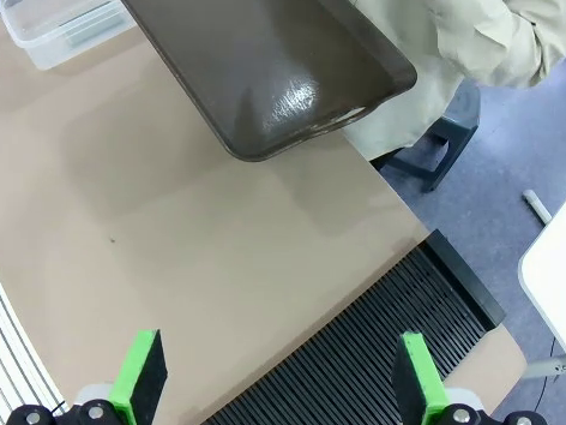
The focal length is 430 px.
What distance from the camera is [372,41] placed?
0.569 meters

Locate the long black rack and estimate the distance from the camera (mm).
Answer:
[355, 390], 553 mm

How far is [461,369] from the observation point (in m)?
0.599

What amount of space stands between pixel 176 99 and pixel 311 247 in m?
0.338

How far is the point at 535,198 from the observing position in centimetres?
179.4

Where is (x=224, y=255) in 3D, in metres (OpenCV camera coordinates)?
(-0.084, 0.061, 0.617)

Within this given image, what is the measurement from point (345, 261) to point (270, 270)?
116mm

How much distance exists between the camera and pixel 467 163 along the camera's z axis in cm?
184.4

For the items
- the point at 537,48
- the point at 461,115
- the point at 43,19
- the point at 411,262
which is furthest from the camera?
the point at 461,115

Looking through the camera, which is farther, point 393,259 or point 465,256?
point 465,256

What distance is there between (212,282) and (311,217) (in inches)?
7.08

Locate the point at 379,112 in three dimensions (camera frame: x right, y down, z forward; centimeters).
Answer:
(17.1, -17.8, 73.8)

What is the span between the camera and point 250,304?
597 millimetres

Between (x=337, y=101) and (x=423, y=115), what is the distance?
0.269m

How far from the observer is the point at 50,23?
73.6cm

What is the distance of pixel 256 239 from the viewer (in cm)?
63.3

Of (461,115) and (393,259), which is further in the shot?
(461,115)

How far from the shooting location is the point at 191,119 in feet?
2.277
